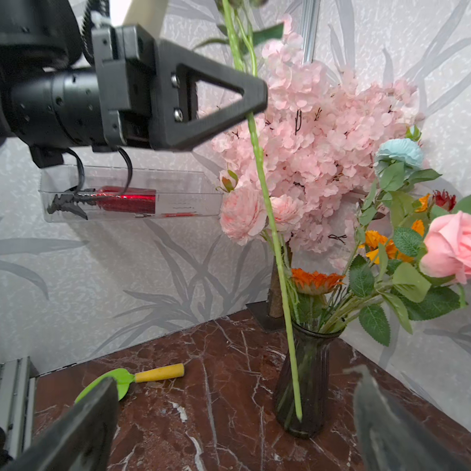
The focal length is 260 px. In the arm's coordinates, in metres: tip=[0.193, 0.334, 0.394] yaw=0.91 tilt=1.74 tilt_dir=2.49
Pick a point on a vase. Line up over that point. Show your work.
Vase: at (312, 344)
Going straight down, the gripper lands: below the image
Offset right in the image: about 0.134 m
Offset up in the image: about 0.293 m
Image right, in the arm's axes = (cos(yaw), sin(yaw)) = (cos(0.91), sin(0.91)) = (0.614, 0.790)
Image up, in the arm's axes = (-sin(yaw), cos(yaw)) = (-0.790, 0.614)
Move = offset right * image right + offset up * image up = 0.134 * (0.614, 0.790) + 0.293 * (-0.790, 0.614) = (-0.149, 0.286) m
New position = tip + move = (0.193, 0.334) + (-0.149, 0.286) = (0.044, 0.620) m
Distance to move = sqrt((-0.149)^2 + 0.286^2) = 0.322 m
Lined up before moving (within 0.02 m)? 0.322 >= 0.02, so no
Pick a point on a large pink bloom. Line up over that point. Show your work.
Large pink bloom: at (467, 251)
Going straight down, the gripper lands: below the image
Offset right in the image: about 0.183 m
Offset up in the image: about 0.122 m
Image right, in the arm's axes = (cos(yaw), sin(yaw)) = (cos(0.91), sin(0.91)) = (0.614, 0.790)
Image up, in the arm's axes = (-sin(yaw), cos(yaw)) = (-0.790, 0.614)
Move = offset right * image right + offset up * image up = 0.183 * (0.614, 0.790) + 0.122 * (-0.790, 0.614) = (0.016, 0.219) m
New position = tip + move = (0.193, 0.334) + (0.016, 0.219) = (0.209, 0.553) m
Distance to move = sqrt(0.016^2 + 0.219^2) = 0.220 m
Lined up before moving (within 0.02 m)? 0.220 >= 0.02, so no
